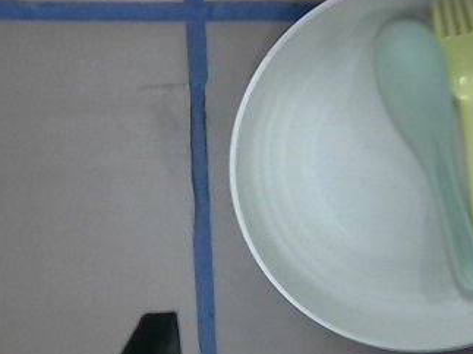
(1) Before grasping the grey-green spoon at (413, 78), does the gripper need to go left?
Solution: nope
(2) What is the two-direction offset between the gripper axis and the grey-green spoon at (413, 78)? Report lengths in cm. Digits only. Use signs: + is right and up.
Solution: (2.3, 4.1)
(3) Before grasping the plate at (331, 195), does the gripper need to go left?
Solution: yep
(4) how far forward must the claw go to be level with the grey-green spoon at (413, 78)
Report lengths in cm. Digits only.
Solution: 20.2
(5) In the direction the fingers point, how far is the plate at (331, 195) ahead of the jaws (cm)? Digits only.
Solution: 20.9
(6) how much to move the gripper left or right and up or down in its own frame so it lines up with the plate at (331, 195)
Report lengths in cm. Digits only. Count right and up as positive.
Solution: (-1.8, -2.2)
